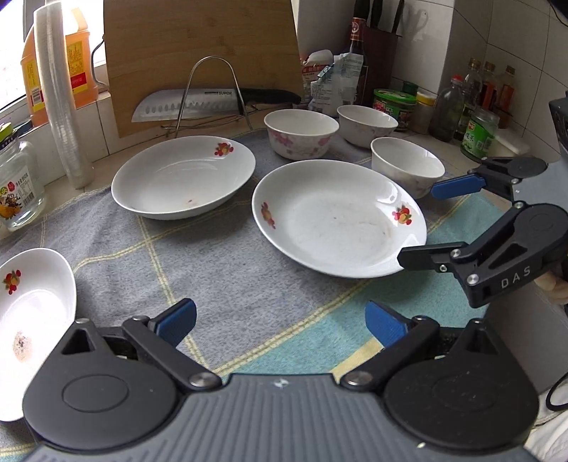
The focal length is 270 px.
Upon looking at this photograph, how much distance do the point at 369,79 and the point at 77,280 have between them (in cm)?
67.4

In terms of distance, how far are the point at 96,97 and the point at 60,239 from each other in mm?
270

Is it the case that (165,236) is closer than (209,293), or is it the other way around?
(209,293)

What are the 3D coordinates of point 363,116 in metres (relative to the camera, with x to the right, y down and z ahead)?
(0.158, -0.235, 0.453)

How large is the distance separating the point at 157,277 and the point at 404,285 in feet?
0.761

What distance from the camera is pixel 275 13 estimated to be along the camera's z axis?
1.204 ft

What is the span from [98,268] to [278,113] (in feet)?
1.094

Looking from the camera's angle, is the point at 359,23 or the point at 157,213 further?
the point at 359,23

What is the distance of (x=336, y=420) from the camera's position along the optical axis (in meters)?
0.045

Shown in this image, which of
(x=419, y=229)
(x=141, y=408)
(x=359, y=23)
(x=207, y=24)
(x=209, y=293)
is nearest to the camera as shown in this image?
(x=141, y=408)

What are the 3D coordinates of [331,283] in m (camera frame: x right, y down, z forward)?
(0.045, 0.039, 0.231)

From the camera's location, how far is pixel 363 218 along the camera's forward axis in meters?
0.287

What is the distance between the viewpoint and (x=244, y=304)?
211 millimetres

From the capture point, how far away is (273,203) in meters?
0.280

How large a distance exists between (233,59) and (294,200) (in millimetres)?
286

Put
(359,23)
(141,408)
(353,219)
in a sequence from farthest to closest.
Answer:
(359,23) → (353,219) → (141,408)

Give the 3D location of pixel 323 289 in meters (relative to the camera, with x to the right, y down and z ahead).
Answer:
(0.037, 0.043, 0.225)

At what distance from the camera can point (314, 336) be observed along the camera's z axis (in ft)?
0.639

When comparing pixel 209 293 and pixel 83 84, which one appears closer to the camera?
pixel 209 293

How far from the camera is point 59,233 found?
250 mm

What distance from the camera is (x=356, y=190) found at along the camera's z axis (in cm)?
31.4

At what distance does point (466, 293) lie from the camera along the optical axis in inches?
4.26

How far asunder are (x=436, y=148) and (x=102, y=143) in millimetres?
677
